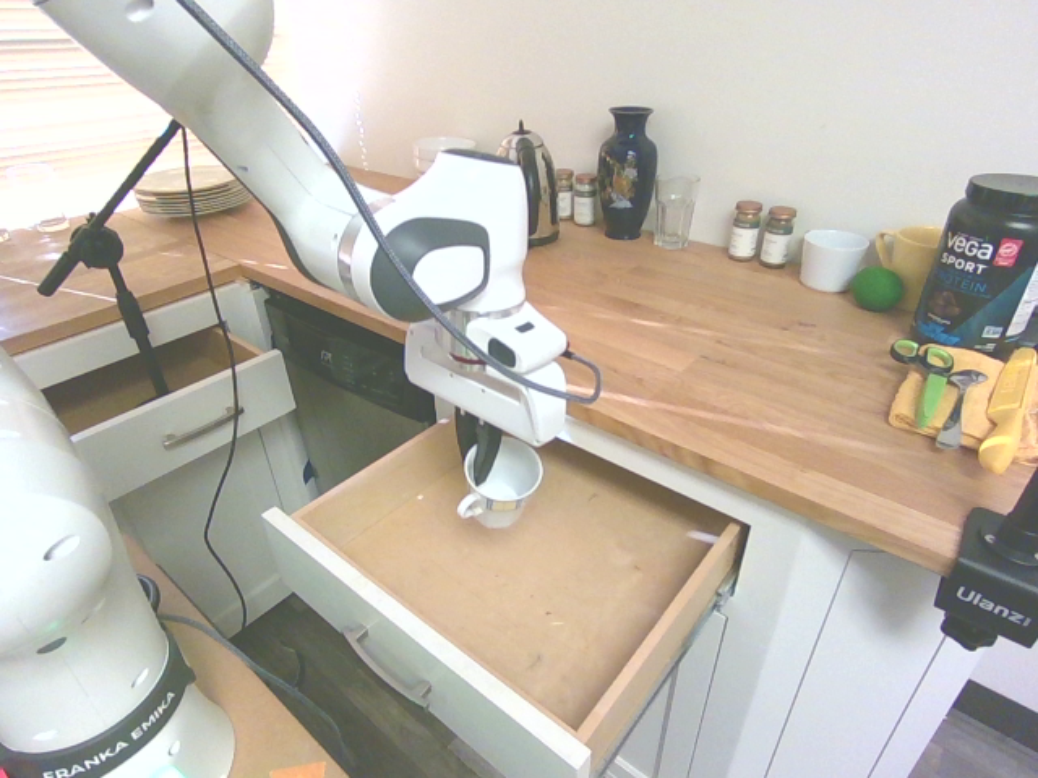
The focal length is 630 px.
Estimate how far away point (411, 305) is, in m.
0.496
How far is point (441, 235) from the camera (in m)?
0.485
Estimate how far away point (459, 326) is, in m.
0.582
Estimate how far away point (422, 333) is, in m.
0.661
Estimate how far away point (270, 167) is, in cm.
49.5
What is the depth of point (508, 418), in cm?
61.8
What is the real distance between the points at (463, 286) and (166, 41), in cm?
25.2
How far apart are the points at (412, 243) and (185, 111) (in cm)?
16.4
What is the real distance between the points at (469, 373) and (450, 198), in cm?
19.0
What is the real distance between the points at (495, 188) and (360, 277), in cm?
13.4
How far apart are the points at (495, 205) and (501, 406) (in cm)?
19.2
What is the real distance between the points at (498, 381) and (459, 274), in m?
0.137
